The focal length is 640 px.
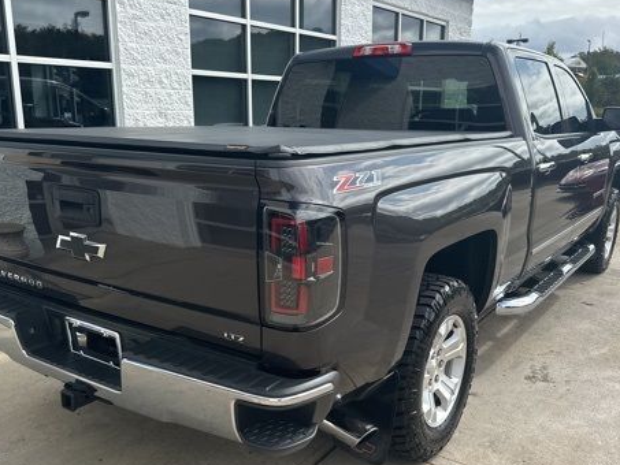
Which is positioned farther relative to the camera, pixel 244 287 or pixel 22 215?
pixel 22 215

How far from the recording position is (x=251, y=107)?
339 inches

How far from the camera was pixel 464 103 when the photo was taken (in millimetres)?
4058

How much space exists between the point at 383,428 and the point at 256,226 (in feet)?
4.09

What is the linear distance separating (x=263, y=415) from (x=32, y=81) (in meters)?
4.88

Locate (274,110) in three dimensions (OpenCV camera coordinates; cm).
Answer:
(-26, -90, 479)

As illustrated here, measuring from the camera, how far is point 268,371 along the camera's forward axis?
224cm

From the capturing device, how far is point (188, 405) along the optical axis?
2.24 m

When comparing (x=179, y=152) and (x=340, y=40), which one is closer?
(x=179, y=152)

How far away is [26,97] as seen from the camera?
591 cm

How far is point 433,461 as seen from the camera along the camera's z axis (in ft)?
10.2

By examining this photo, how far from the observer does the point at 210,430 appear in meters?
2.27

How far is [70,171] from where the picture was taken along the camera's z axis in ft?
8.39

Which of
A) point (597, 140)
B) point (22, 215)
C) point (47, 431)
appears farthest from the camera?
point (597, 140)

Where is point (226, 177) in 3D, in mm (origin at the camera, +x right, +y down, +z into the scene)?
(-281, -185, 2161)

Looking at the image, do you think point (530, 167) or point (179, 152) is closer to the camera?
point (179, 152)

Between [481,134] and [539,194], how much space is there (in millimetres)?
777

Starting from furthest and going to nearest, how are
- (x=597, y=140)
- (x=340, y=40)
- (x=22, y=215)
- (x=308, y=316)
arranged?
(x=340, y=40)
(x=597, y=140)
(x=22, y=215)
(x=308, y=316)

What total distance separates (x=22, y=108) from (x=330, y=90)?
308 cm

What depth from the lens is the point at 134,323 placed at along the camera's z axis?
8.36ft

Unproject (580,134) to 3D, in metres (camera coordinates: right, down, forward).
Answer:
(2.08, -0.75, 5.04)

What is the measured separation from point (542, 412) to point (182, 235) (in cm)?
243

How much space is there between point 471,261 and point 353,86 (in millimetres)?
1539
